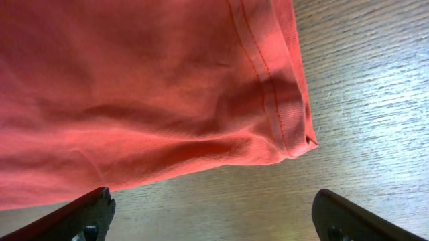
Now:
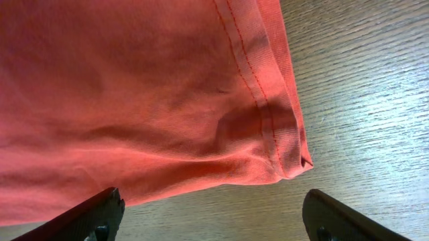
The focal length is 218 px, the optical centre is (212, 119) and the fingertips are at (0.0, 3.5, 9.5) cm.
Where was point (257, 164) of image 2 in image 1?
[259, 143]
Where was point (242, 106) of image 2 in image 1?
[244, 80]
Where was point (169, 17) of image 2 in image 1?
out of view
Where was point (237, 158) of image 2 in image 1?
[238, 137]
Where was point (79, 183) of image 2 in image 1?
[76, 166]
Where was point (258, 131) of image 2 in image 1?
[260, 107]
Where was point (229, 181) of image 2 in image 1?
[230, 162]
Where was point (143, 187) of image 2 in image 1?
[140, 168]
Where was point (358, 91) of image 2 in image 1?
[368, 62]
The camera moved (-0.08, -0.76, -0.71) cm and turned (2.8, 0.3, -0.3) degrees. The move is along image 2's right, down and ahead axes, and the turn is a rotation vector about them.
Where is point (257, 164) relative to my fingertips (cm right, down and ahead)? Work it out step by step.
Same point in image 1: (259, 143)
Lens distortion: small
Without the rotation = (259, 143) rotated by (-2.8, -0.3, 0.3) degrees = (258, 154)
Disparity in y = 154 − 164 = -10 px
Pixels from centre = 154 − 119 = 35 px
Depth = (focal length × move down − pixels from centre × move ahead) / disparity = (218 × (-0.76) − 35 × (-0.71)) / (-10) = (-165.68 − (-24.85)) / (-10) = -140.83 / (-10) = 14.1 cm
Right of the camera = (x − centre x) × depth / focal length = (257 − 212) × 14.1 / 218 = 2.9 cm
Down from the camera = (y − centre y) × depth / focal length = (164 − 119) × 14.1 / 218 = 2.9 cm
Offset = (right, down, depth) − fingertips = (2.9, 2.9, 14.1) − (0.0, 3.5, 9.5) = (2.9, -0.6, 4.6) cm
If I closed now, would that point be between the fingertips? no
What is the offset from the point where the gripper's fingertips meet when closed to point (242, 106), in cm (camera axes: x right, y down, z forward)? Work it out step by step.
Same point in image 1: (244, 80)
Lens distortion: small
Without the rotation = (244, 80) rotated by (-2.8, -0.3, 0.3) degrees = (243, 91)
Disparity in y = 91 − 106 = -15 px
Pixels from centre = 91 − 119 = -28 px
Depth = (focal length × move down − pixels from centre × move ahead) / disparity = (218 × (-0.76) − (-28) × (-0.71)) / (-15) = (-165.68 − 19.88) / (-15) = -185.56 / (-15) = 12.4 cm
Right of the camera = (x − centre x) × depth / focal length = (242 − 212) × 12.4 / 218 = 1.7 cm
Down from the camera = (y − centre y) × depth / focal length = (106 − 119) × 12.4 / 218 = -0.7 cm
Offset = (right, down, depth) − fingertips = (1.7, -0.7, 12.4) − (0.0, 3.5, 9.5) = (1.7, -4.2, 2.9) cm
If I closed now, would that point be between the fingertips? no
